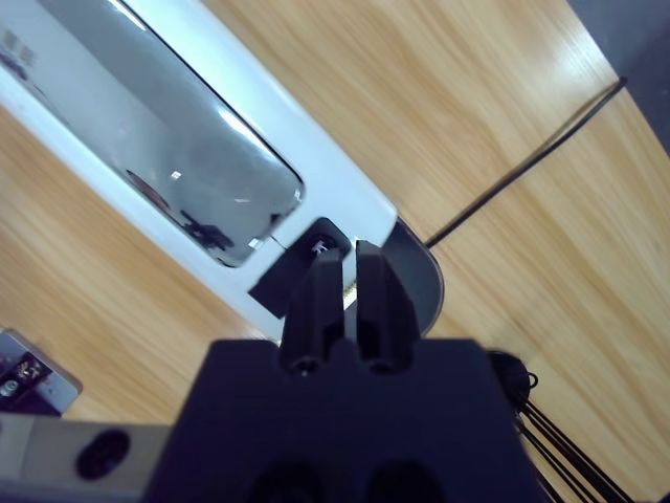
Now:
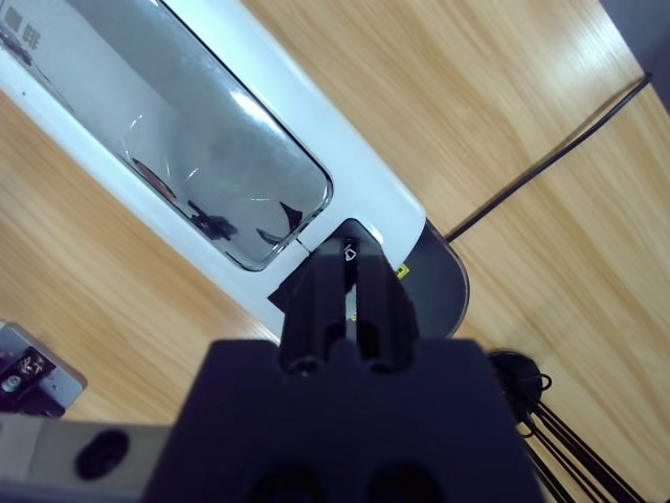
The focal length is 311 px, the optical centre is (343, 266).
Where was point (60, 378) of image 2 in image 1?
[56, 383]
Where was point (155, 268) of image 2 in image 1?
[149, 274]
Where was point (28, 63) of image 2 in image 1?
[24, 78]
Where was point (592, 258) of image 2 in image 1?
[574, 258]
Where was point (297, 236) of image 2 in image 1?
[272, 233]
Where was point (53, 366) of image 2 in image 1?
[50, 371]
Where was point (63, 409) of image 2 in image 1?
[59, 413]
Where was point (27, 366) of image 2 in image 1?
[24, 371]
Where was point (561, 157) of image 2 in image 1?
[540, 162]
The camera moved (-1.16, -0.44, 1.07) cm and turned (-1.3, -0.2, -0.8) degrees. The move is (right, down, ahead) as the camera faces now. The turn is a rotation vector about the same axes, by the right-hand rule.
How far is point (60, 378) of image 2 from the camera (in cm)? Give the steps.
Same point in image 1: (56, 383)
Lens distortion: too large to triangulate
Depth by eye ≈ 34.4 cm
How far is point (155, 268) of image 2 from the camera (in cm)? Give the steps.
Same point in image 1: (149, 274)
Lens distortion: small
Without the rotation = (149, 274) rotated by (1.3, 0.2, 0.8) degrees = (151, 264)
Parallax in x = 151 − 155 = -4 px, too small to triangulate
Depth by eye ≈ 33.5 cm
